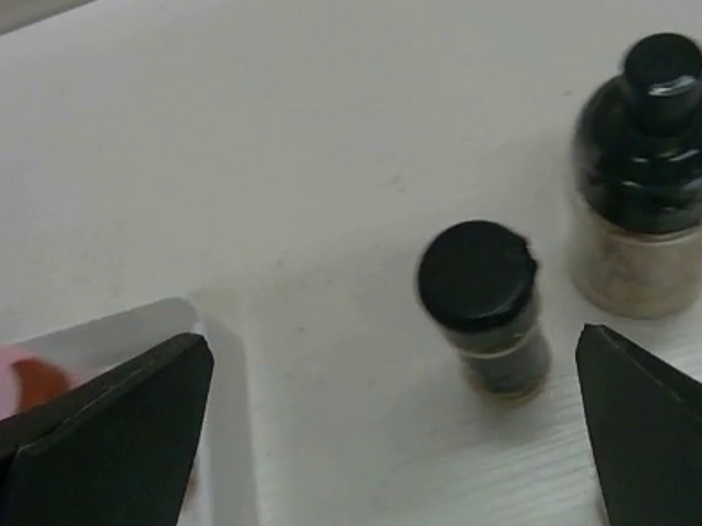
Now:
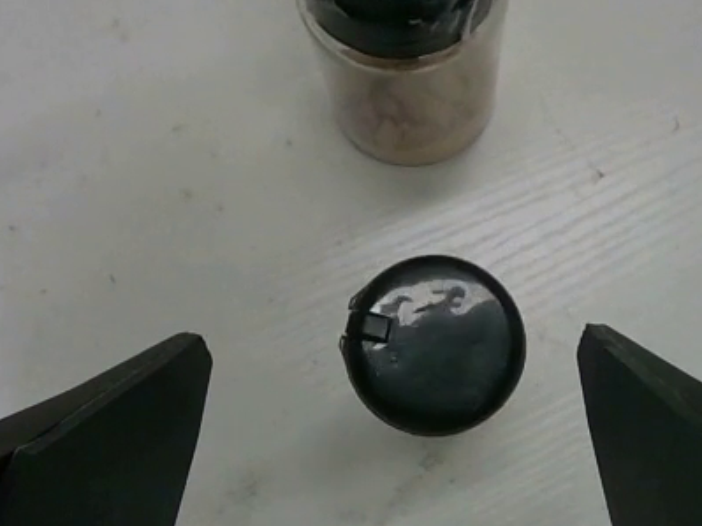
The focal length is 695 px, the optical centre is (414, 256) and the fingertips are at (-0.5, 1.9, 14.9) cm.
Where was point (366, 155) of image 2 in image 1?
[592, 303]
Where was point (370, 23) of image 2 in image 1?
[630, 206]
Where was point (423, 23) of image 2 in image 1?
[673, 210]
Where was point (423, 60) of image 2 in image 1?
[665, 236]
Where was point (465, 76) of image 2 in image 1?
[692, 252]
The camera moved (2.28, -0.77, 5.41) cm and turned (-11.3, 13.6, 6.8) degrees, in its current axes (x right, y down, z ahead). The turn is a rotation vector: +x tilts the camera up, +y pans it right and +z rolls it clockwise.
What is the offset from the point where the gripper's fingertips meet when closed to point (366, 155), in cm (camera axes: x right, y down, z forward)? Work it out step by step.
Same point in image 1: (592, 303)
Lens distortion: small
Corrected for the turn = (592, 303) rotated by (11.3, -13.6, -6.8) degrees = (420, 154)
Disparity in x = 420 - 366 = 54 px
Pixels from centre = 420 - 414 = 6 px
Depth = (focal length * move right - pixels from centre * move ahead) / disparity = (695 * 2.28 - 6 * 5.41) / 54 = (1584.6 - 32.46) / 54 = 1552.14 / 54 = 28.7 cm
Right of the camera = (x - centre x) * depth / focal length = (366 - 414) * 28.7 / 695 = -2.0 cm
Down from the camera = (y - centre y) * depth / focal length = (155 - 256) * 28.7 / 695 = -4.2 cm
Offset = (right, down, depth) - fingertips = (-2.0, -4.2, 28.7) - (-0.5, 1.9, 14.9) = (-1.5, -6.1, 13.8) cm
Would the fingertips close on that exact spot? no
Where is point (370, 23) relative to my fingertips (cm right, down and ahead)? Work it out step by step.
Same point in image 1: (630, 206)
Lens distortion: small
Corrected for the turn = (630, 206) rotated by (11.3, -13.6, -6.8) degrees = (448, 54)
Disparity in x = 448 - 370 = 78 px
Pixels from centre = 448 - 414 = 34 px
Depth = (focal length * move right - pixels from centre * move ahead) / disparity = (695 * 2.28 - 34 * 5.41) / 78 = (1584.6 - 183.94) / 78 = 1400.66 / 78 = 18.0 cm
Right of the camera = (x - centre x) * depth / focal length = (370 - 414) * 18.0 / 695 = -1.1 cm
Down from the camera = (y - centre y) * depth / focal length = (23 - 256) * 18.0 / 695 = -6.0 cm
Offset = (right, down, depth) - fingertips = (-1.1, -6.0, 18.0) - (-0.5, 1.9, 14.9) = (-0.6, -7.9, 3.1) cm
Would the fingertips close on that exact spot? no
